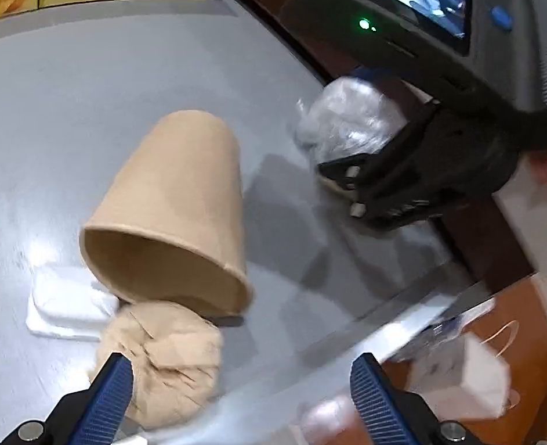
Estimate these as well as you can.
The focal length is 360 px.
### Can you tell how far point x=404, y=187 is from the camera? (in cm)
Point x=404, y=187 appears at a camera distance of 14.7cm.

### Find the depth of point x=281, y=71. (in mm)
The depth of point x=281, y=71 is 336mm.

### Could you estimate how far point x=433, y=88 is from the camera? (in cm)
The estimated depth of point x=433, y=88 from the camera is 10.1cm.

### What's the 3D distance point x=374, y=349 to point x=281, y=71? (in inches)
Straight-line distance, point x=374, y=349 to point x=281, y=71: 10.6in.

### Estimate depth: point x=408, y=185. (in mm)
From the viewpoint of this photo, point x=408, y=185 is 144mm away.

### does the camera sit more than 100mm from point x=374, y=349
Yes

